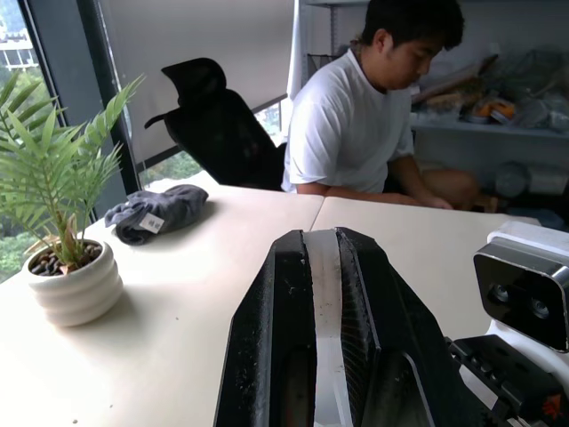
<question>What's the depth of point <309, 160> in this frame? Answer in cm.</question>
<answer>Around 90.4 cm.</answer>
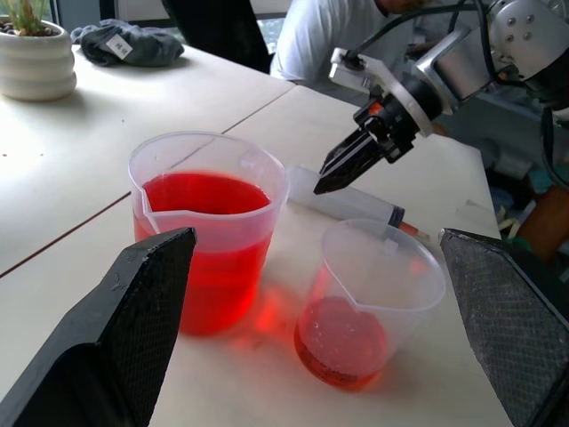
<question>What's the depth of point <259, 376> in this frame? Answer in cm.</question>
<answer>Around 22.4 cm.</answer>
